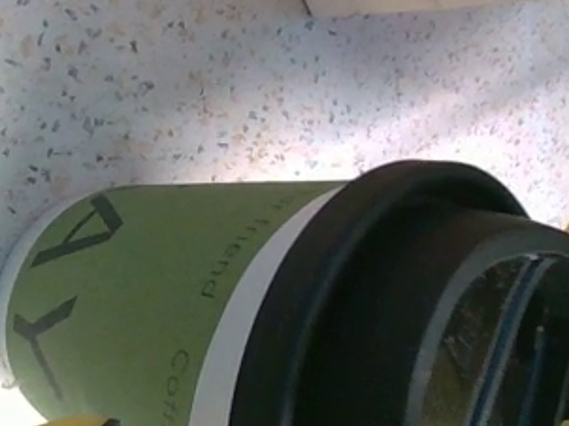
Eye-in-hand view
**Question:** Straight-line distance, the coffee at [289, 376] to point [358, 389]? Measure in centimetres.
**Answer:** 1.0 centimetres

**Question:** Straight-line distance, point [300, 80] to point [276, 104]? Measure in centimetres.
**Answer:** 1.4 centimetres

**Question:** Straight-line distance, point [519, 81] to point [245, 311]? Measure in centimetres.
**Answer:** 29.0 centimetres

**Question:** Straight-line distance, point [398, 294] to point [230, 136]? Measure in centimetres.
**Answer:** 13.7 centimetres

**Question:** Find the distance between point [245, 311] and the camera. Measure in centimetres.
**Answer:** 11.3 centimetres

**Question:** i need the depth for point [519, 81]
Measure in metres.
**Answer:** 0.362 metres

